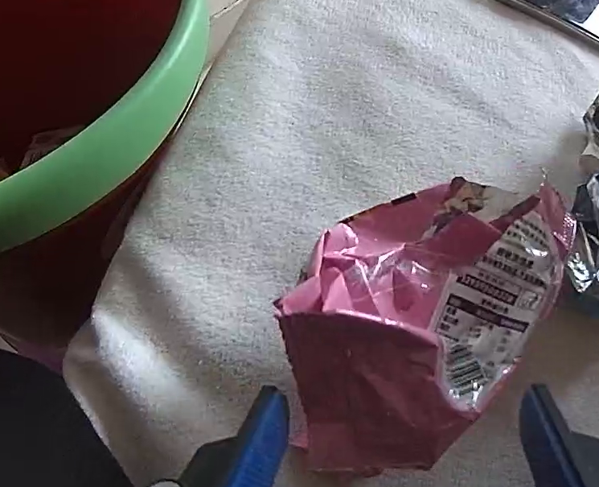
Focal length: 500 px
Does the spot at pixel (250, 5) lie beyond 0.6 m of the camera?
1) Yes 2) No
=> 2
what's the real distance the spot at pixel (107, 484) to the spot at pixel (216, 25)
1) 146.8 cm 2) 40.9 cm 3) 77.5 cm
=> 3
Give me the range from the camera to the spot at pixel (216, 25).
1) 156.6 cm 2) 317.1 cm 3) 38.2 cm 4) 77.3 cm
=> 4
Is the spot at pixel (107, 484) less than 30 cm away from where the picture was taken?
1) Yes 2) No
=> 1
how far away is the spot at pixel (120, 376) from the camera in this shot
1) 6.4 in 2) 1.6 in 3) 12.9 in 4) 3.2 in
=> 1
